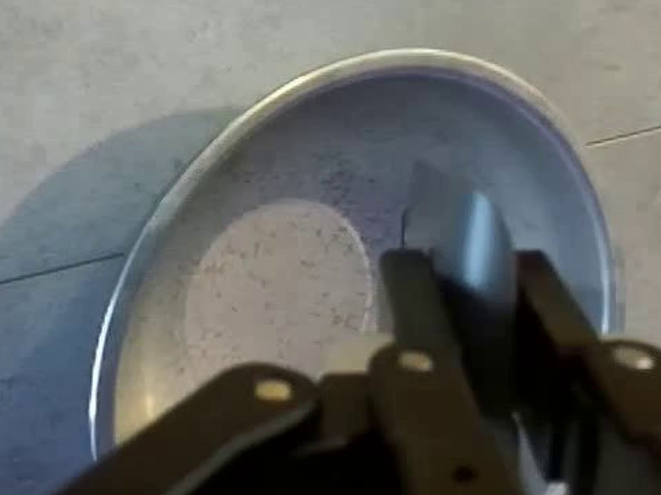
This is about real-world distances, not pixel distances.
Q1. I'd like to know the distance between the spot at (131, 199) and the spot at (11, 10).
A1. approx 7.5 cm

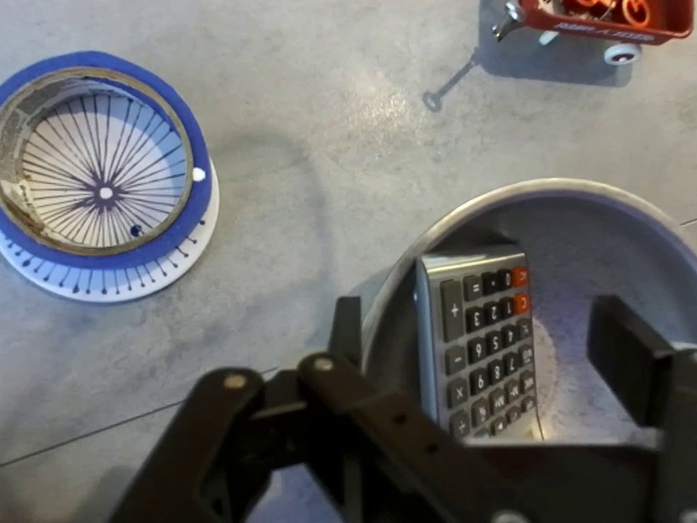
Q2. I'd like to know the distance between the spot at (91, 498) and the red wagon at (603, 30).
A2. approx 37.0 cm

